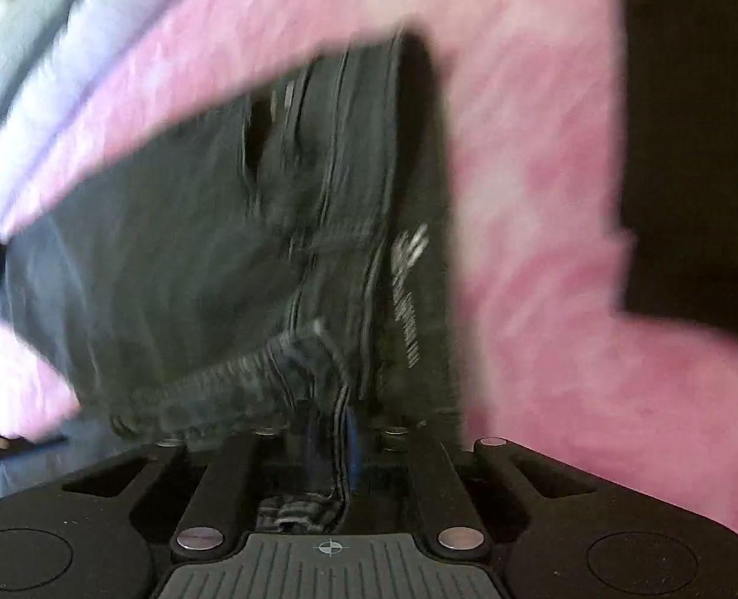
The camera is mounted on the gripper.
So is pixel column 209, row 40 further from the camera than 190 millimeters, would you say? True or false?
True
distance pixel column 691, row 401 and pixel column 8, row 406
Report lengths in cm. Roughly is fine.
approx 74 centimeters
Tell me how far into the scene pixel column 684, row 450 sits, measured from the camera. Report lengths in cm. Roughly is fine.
Approximately 14 centimeters.
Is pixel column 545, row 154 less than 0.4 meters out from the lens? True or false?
True
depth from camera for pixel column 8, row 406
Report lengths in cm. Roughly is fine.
I'd say 47 centimeters.
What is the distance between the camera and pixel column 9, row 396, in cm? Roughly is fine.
I'd say 48 centimeters.
